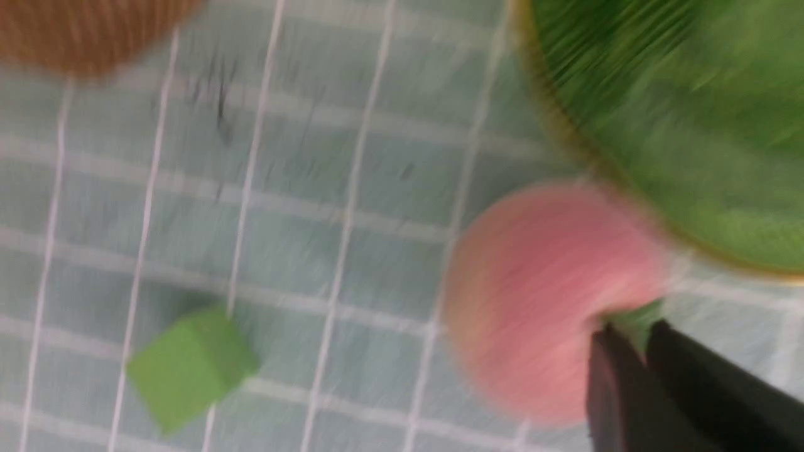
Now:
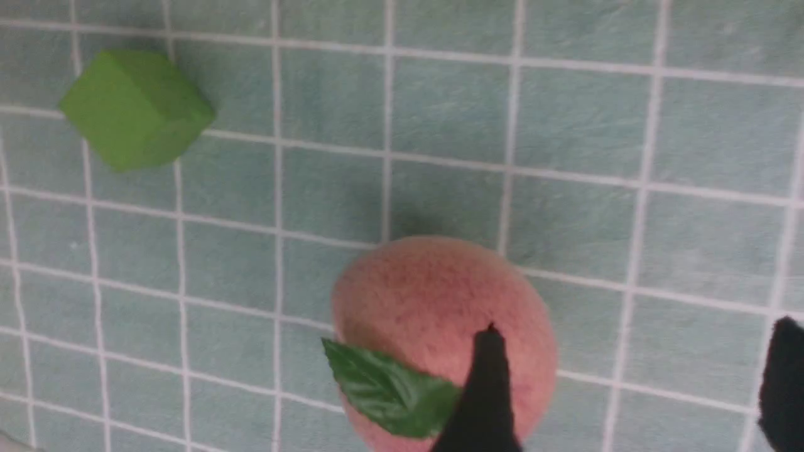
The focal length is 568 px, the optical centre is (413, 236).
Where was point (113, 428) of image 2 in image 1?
out of view
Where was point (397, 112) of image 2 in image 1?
[432, 383]
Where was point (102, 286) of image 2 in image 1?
out of view
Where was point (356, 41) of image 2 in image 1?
[401, 319]
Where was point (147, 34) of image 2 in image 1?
[206, 288]
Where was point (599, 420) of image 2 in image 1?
out of view
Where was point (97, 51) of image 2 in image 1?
[153, 296]
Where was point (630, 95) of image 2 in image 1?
hidden
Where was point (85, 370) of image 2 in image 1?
out of view
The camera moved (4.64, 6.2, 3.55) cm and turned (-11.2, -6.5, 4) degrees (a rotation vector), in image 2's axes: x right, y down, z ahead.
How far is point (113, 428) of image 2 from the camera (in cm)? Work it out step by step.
Match in image 1: out of view, so can't triangulate
Estimated depth ≈ 29.3 cm
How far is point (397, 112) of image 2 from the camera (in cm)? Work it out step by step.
Match in image 1: (432, 383)
Lens distortion: small
Corrected for the turn = (432, 383) rotated by (11.2, 6.5, -4) degrees = (502, 266)
Shift in y = 266 − 112 = 154 px
Pixels from centre = 266 − 236 = 30 px
Depth = (focal length × move down − pixels from centre × move ahead) ÷ shift = (568 × 6.2 − 30 × 3.55) ÷ 154 = (3521.6 − 106.5) ÷ 154 = 3415.1 ÷ 154 = 22.2 cm
